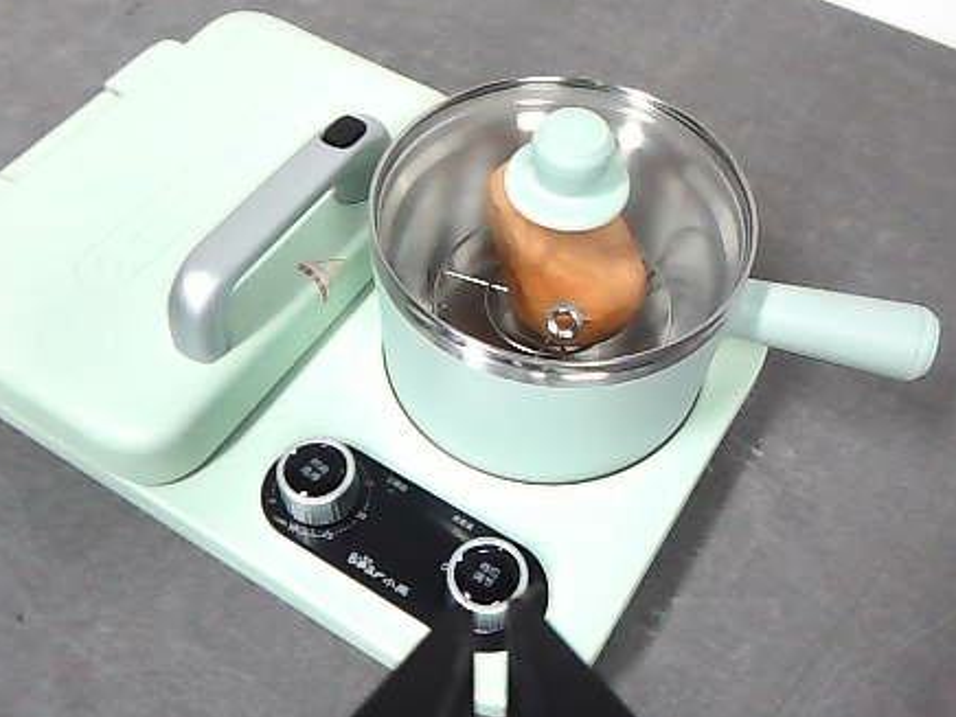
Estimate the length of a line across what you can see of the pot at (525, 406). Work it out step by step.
Actual size ~ 15.7 cm
Edges: (578, 79), (684, 418)
Size in the image = sqrt((684 - 578)**2 + (418 - 79)**2) = 355 px
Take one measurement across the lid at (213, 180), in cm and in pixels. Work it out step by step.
Actual size ~ 25.4 cm
Edges: (0, 414), (336, 46)
Size in the image = sqrt((336 - 0)**2 + (414 - 46)**2) = 498 px
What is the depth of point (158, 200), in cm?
46.9
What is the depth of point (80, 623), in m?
0.448
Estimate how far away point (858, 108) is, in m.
0.649
